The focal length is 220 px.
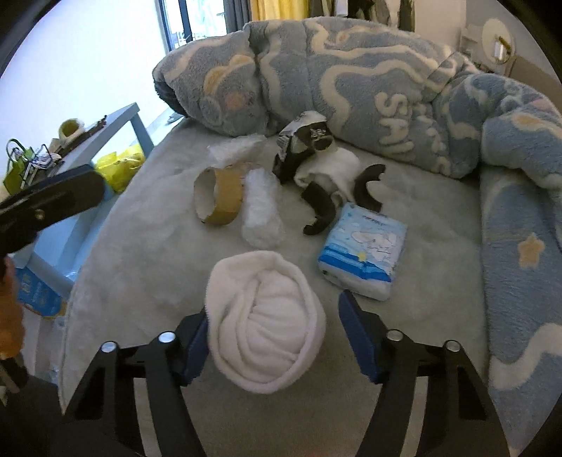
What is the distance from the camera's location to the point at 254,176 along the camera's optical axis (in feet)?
0.555

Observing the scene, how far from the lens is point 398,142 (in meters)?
0.222

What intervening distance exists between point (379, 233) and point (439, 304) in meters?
0.074

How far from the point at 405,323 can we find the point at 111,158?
138.2 cm

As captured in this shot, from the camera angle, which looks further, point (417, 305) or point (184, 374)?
point (417, 305)

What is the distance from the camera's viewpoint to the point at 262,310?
103 millimetres

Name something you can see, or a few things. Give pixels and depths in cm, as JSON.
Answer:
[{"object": "crumpled dark snack wrapper", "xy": [302, 144], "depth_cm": 16.8}, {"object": "empty brown tape roll", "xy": [219, 196], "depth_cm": 15.3}, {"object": "light blue side table", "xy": [116, 123], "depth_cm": 50.3}, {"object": "rolled white sock", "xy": [265, 323], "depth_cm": 9.8}, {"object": "blue tissue pack", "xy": [364, 253], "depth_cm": 13.6}]

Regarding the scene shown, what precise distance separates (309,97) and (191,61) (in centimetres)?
16.0

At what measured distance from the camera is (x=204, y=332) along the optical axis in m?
0.085

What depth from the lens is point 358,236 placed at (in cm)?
14.7

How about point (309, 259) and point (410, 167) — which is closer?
point (309, 259)

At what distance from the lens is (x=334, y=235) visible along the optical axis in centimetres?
14.9

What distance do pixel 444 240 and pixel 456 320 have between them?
0.264 ft

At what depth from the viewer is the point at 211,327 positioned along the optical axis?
9.3 centimetres

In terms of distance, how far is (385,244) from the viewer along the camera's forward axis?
0.141 metres

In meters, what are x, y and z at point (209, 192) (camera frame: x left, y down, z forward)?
(0.065, -0.041, 0.186)

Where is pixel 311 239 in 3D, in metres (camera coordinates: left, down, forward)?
(-0.025, 0.002, 0.169)

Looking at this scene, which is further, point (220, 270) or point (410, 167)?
point (410, 167)
